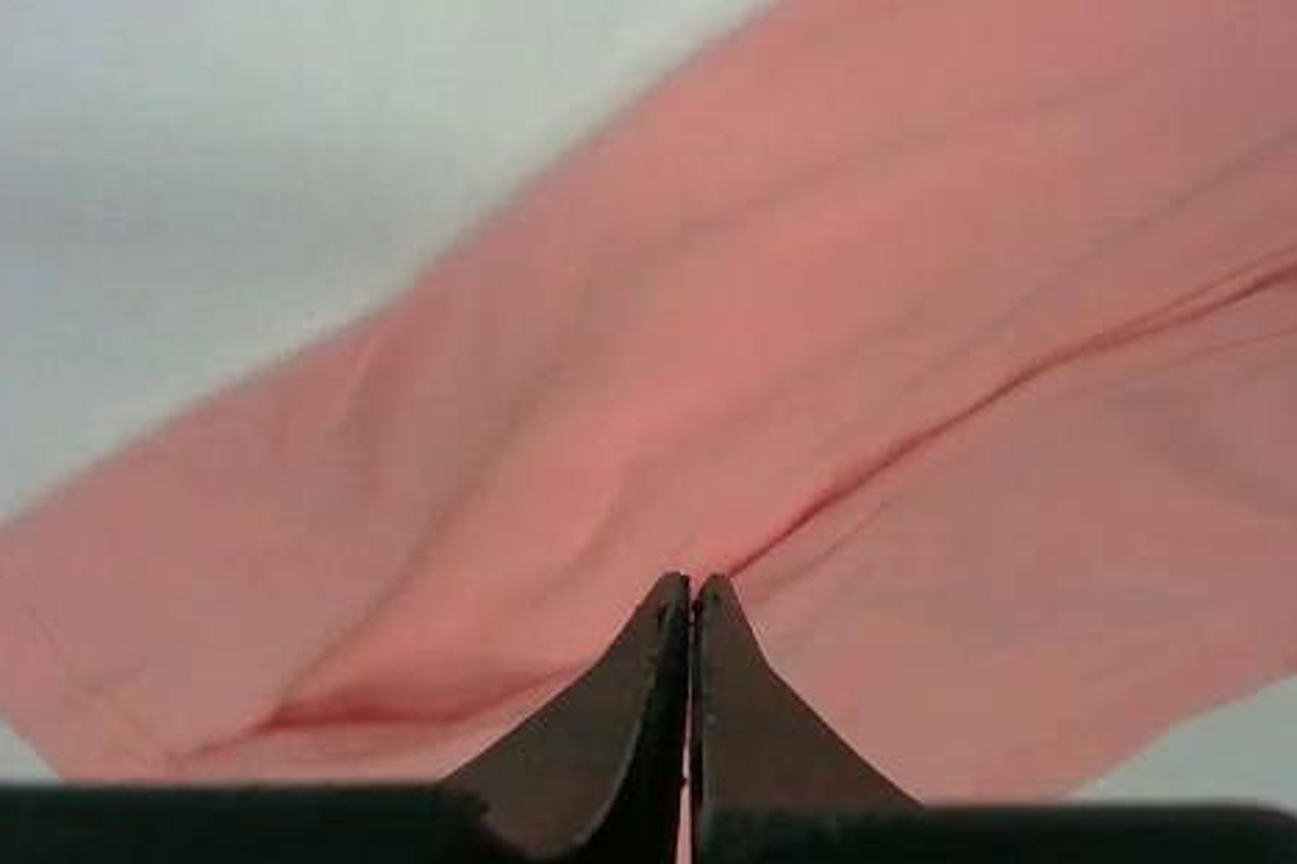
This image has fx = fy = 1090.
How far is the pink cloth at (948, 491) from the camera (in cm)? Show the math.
Physical span ≈ 20.1 cm
Edges: (678, 73), (1119, 757)
Span in pixels = √((1119 - 678)² + (757 - 73)²) = 814 px
Distance from the camera = focal length × physical span / span in pixels = 1090 × 20.1 / 814 = 26.9 cm
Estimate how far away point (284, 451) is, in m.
0.246
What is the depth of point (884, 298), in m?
0.243
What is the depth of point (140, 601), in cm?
25.4
